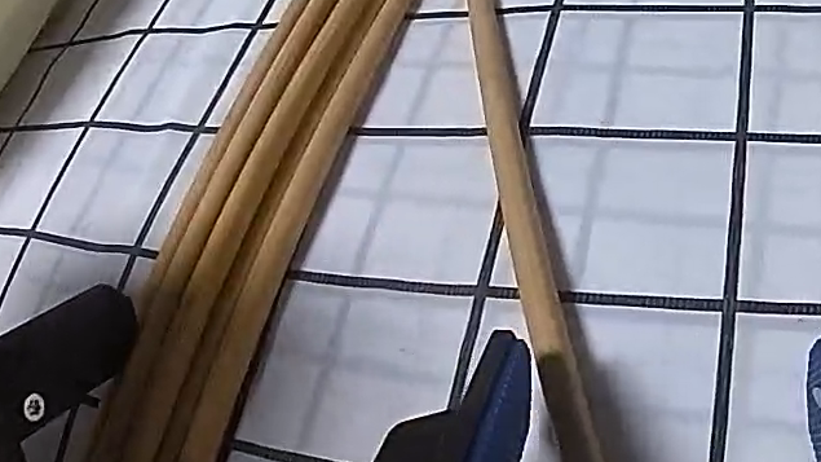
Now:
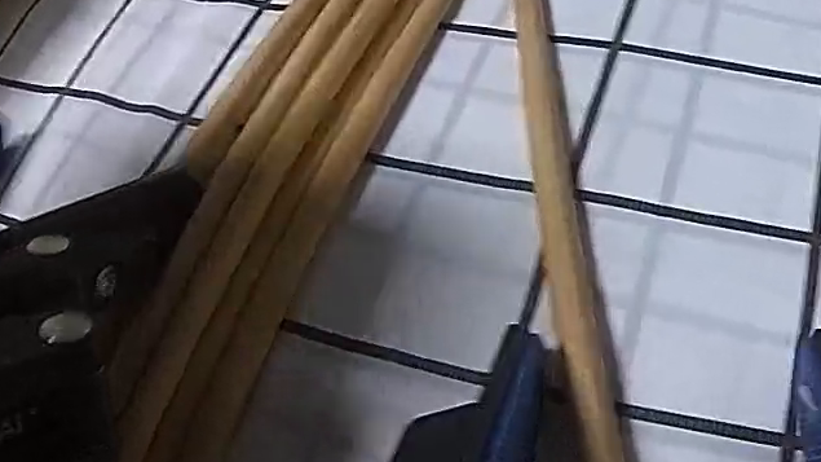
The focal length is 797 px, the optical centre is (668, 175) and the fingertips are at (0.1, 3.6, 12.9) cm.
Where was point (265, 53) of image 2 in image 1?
[260, 65]
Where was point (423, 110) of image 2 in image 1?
[396, 86]
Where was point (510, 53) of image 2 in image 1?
[465, 29]
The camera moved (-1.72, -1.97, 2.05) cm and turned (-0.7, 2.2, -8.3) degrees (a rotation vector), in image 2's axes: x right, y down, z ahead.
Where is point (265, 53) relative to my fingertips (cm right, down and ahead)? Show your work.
In image 1: (260, 65)
Lens distortion: too large to triangulate
Estimated depth ≈ 16.2 cm
Right of the camera ≈ -9.1 cm
Down from the camera ≈ -2.7 cm
Offset = (right, down, depth) - fingertips = (-9.1, -2.7, 16.2) - (0.1, 3.6, 12.9) = (-9.2, -6.3, 3.3) cm
Between the fingers? no
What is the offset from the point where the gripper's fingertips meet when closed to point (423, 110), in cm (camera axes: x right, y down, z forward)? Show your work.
In image 1: (396, 86)
Lens distortion: small
Corrected for the turn = (396, 86) rotated by (0.7, -2.2, 8.3) degrees = (378, 34)
Disparity in y = 34 - 110 = -76 px
Pixels from centre = 34 - 175 = -141 px
Depth = (focal length · move down - pixels from centre · move ahead) / disparity = (797 · (-1.97) - (-141) · 2.05) / (-76) = (-1570.09 - (-289.05)) / (-76) = -1281.04 / (-76) = 16.9 cm
Right of the camera = (x - centre x) · depth / focal length = (423 - 668) · 16.9 / 797 = -5.2 cm
Down from the camera = (y - centre y) · depth / focal length = (110 - 175) · 16.9 / 797 = -1.4 cm
Offset = (right, down, depth) - fingertips = (-5.2, -1.4, 16.9) - (0.1, 3.6, 12.9) = (-5.3, -5.0, 4.0) cm
Between the fingers? no
